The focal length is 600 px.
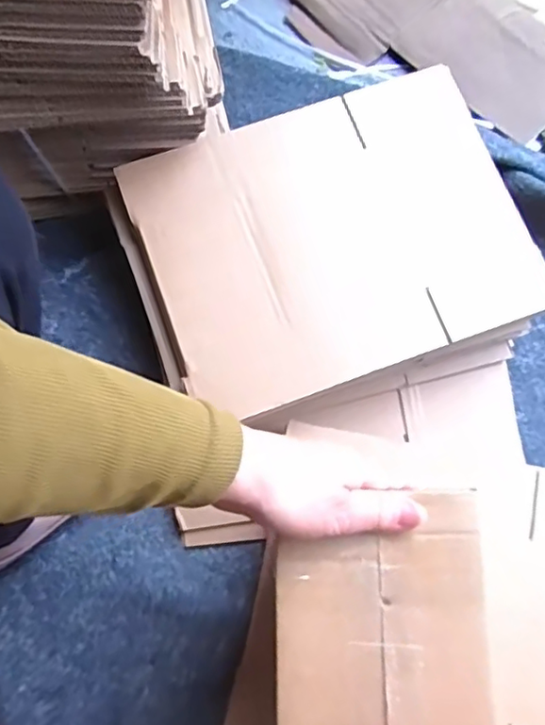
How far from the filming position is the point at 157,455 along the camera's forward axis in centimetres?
30.1

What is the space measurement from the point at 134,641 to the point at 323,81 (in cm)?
69.7

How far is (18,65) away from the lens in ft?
1.635

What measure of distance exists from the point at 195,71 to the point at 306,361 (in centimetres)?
30.7

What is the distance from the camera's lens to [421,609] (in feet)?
1.182

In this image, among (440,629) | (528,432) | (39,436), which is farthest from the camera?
(528,432)

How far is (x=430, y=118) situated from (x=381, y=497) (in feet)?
1.460

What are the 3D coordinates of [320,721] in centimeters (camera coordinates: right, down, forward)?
(2.8, 21.0, 34.8)

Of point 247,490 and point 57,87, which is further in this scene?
point 57,87

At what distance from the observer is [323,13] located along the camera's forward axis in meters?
0.854

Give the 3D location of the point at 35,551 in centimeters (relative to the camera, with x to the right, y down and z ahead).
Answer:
(-24.9, 19.9, 62.9)

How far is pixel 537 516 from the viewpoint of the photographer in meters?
0.588

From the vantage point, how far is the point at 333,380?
58.0 cm

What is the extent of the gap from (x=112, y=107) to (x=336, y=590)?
0.461 m

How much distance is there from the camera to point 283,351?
23.26 inches

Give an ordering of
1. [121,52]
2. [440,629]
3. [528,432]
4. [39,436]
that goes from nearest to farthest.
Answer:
[39,436]
[440,629]
[121,52]
[528,432]

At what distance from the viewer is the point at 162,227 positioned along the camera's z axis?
0.612 m

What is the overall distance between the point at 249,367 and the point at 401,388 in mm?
181

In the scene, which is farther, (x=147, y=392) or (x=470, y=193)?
(x=470, y=193)

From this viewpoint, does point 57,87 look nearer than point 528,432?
Yes

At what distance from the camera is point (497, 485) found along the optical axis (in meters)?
0.606

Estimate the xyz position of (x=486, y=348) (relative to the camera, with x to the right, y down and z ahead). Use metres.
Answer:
(0.234, -0.015, 0.650)

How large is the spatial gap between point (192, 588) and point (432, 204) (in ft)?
1.550
